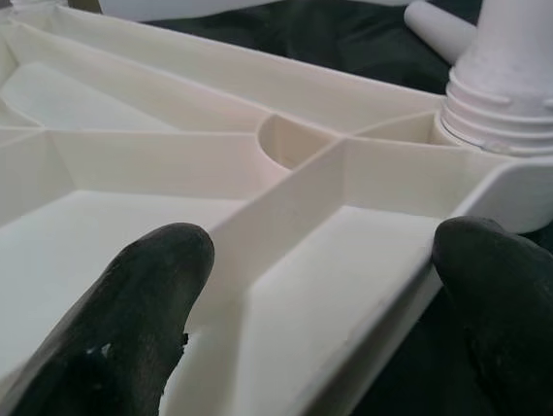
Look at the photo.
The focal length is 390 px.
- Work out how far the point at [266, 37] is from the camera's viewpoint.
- 18.2 inches
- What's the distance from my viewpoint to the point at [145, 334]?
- 2.6 inches
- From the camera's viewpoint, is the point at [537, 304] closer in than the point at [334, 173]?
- yes
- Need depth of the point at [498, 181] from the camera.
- 4.6 inches
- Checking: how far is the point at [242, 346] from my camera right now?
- 4.6 inches
